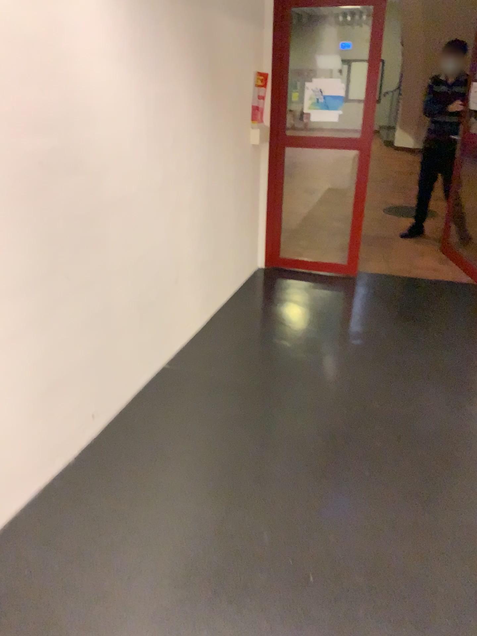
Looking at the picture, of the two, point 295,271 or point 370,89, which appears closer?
point 370,89

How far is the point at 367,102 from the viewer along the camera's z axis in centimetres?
392

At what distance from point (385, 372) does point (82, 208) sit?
74.0 inches

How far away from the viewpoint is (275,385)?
288 cm

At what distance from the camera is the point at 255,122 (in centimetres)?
409

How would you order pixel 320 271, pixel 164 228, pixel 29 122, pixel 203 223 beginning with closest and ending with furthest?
pixel 29 122, pixel 164 228, pixel 203 223, pixel 320 271

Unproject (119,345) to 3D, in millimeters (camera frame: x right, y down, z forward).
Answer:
(-562, 163, 2525)

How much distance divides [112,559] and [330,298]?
267 centimetres

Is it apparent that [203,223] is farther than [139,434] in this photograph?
Yes

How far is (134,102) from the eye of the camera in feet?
7.70

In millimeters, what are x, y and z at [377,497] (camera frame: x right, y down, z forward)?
(552, 732, 2090)

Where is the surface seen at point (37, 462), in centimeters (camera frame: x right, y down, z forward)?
(-77, 58, 204)

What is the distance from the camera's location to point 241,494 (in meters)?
2.08

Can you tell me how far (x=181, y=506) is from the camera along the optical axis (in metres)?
2.01

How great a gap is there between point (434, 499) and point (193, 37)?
2.60 metres

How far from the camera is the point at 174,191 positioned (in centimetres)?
285

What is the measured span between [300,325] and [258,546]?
6.29 feet

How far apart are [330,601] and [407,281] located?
3151 mm

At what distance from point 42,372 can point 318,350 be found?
1764 millimetres

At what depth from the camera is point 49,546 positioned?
71.3 inches

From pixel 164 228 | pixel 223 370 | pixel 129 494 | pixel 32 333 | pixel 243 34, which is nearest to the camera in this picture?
pixel 32 333

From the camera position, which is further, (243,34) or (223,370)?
(243,34)

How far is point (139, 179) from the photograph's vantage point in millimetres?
2471
